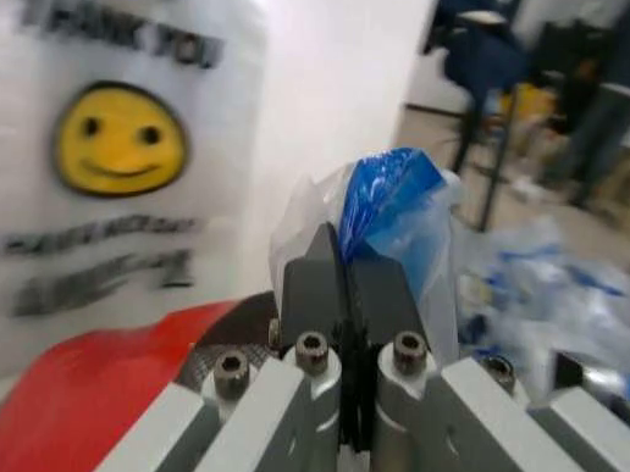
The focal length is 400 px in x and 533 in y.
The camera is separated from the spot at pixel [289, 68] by 50.0 centimeters.
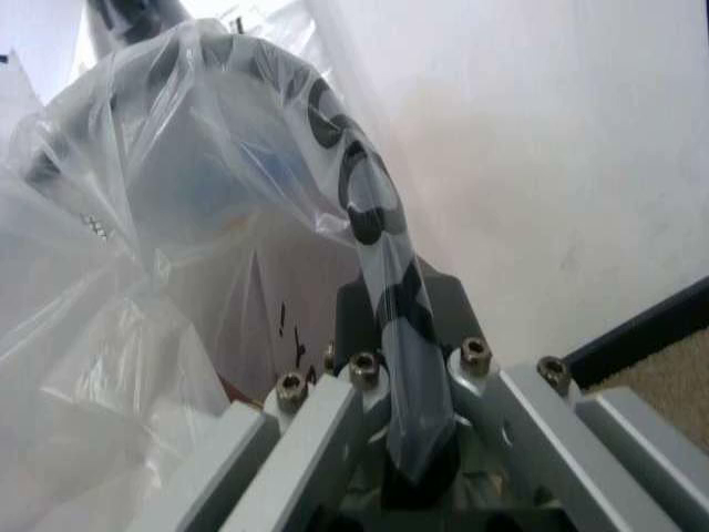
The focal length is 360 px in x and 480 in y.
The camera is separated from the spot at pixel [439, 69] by 36.2 centimeters.
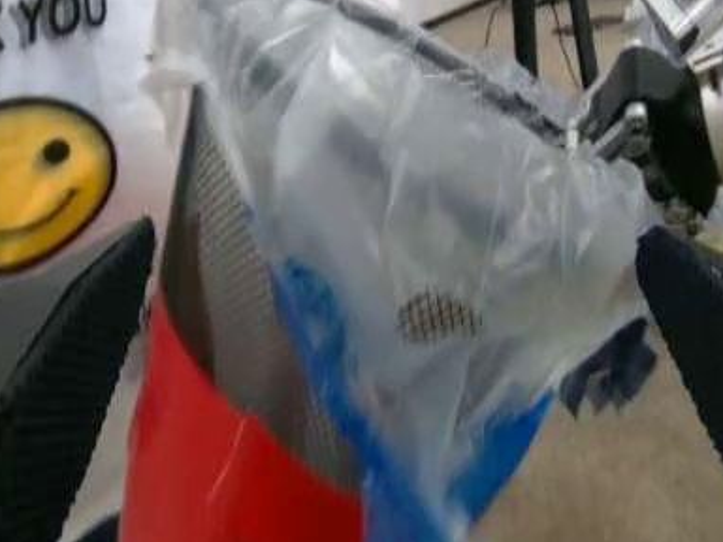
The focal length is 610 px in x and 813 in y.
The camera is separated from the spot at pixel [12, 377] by 7.9 centimeters.
